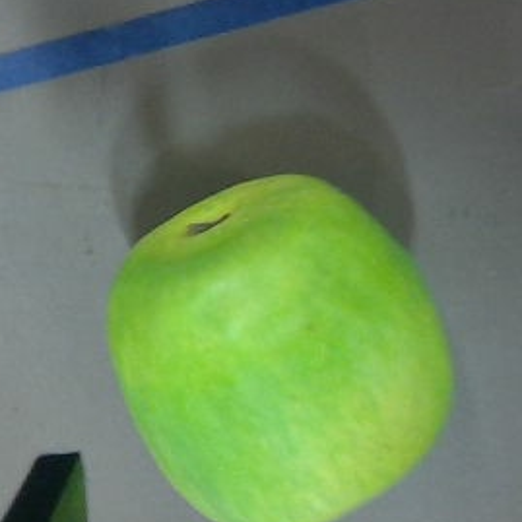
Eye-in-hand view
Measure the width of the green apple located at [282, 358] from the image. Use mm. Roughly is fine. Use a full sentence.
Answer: A gripper closing on the green apple located at [282, 358] needs an opening of about 75 millimetres.
